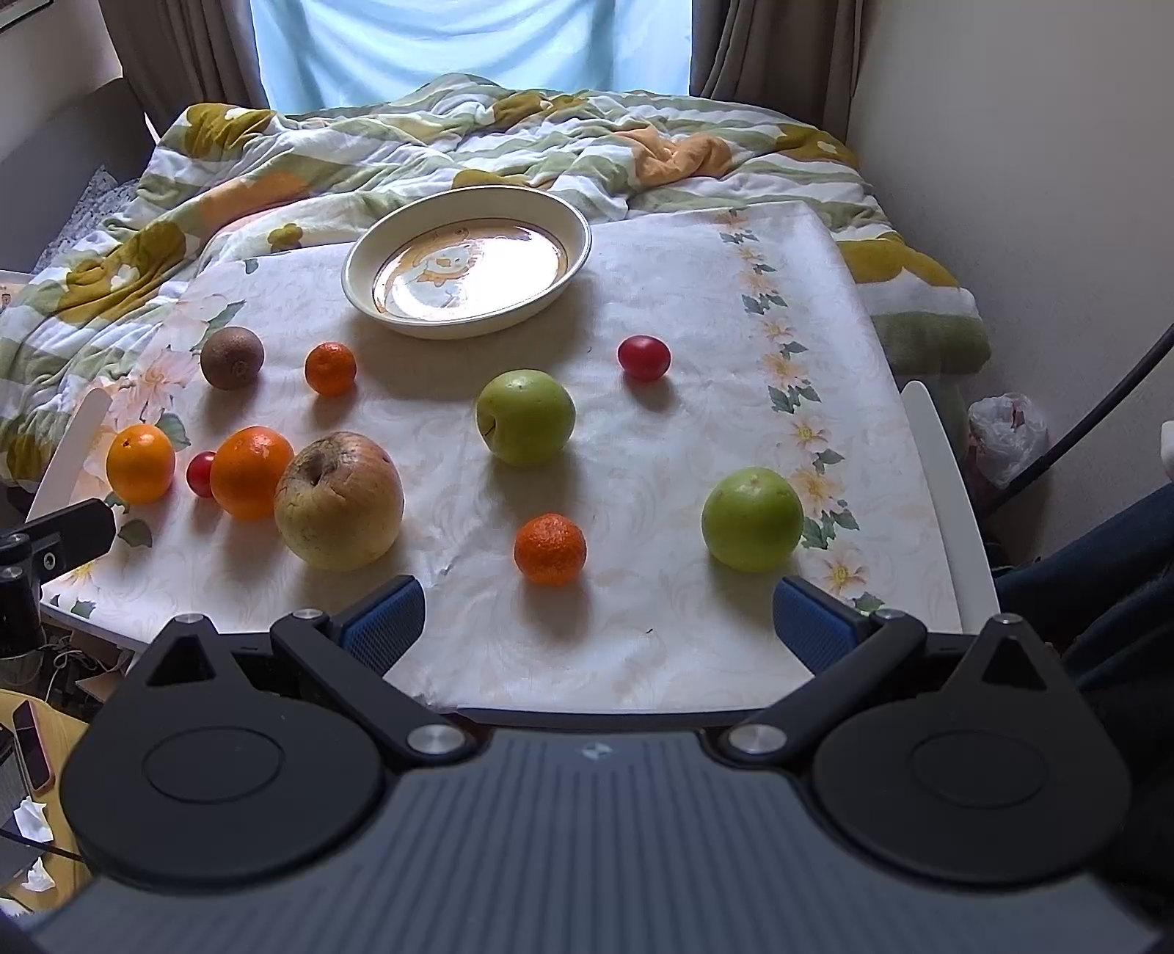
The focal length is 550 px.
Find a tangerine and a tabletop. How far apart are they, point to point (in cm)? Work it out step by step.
Tangerine: pixel (550, 549), depth ≈ 25.8 cm
Tabletop: pixel (660, 646), depth ≈ 25.5 cm
Gap across the image ≈ 7.2 cm
Depth gap = 25.8 - 25.5 = 0.3 cm
Distance = √(gap across the image² + depth gap²) = √(7.2² + 0.3²) = 7.2 cm
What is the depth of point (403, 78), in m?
1.285
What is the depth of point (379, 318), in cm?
34.6
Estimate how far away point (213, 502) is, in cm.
30.0
